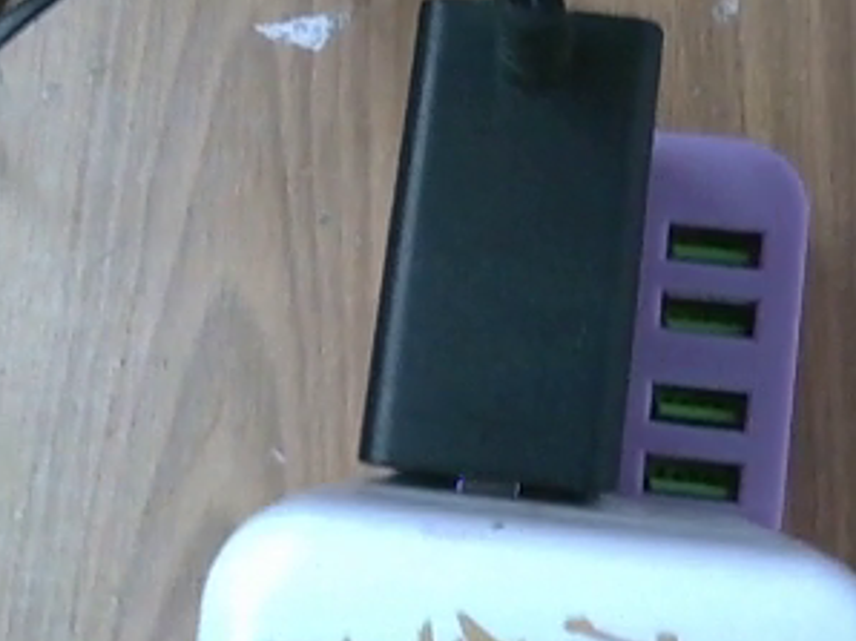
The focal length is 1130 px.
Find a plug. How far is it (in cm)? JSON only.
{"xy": [501, 357], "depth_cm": 10.9}
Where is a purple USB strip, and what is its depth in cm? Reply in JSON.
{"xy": [731, 208], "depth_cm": 15.2}
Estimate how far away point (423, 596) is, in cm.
8.7
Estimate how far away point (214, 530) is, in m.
0.180
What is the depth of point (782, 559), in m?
0.089
